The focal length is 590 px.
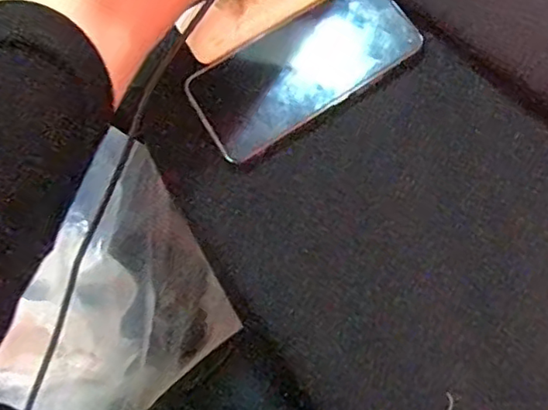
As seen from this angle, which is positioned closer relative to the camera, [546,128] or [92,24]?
[92,24]

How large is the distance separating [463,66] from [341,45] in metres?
0.090

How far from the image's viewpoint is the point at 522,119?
1.343ft

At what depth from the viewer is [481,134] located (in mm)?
420

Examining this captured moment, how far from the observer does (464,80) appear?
15.97 inches

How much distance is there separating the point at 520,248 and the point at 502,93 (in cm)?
11.9

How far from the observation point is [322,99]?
408mm

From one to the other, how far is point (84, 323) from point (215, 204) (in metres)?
0.248

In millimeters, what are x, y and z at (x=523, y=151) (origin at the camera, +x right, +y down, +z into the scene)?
(186, -41, 417)

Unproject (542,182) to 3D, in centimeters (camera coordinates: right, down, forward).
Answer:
(20.0, -1.7, 41.9)

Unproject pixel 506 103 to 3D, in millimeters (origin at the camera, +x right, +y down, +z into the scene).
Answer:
(171, -75, 407)

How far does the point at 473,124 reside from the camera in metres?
0.418

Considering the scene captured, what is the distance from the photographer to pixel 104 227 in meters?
0.611

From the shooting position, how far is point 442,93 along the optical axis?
1.347 ft

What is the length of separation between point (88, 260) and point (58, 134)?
32.9 centimetres

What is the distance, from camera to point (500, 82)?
1.321 ft

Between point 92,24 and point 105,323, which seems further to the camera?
point 105,323

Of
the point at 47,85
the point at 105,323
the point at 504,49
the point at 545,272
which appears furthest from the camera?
the point at 105,323

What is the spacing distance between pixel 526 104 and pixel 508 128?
0.022 m

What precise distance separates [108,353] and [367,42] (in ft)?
1.359

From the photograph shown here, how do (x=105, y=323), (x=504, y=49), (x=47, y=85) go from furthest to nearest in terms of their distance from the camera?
(x=105, y=323) > (x=504, y=49) > (x=47, y=85)

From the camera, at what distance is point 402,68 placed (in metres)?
0.407
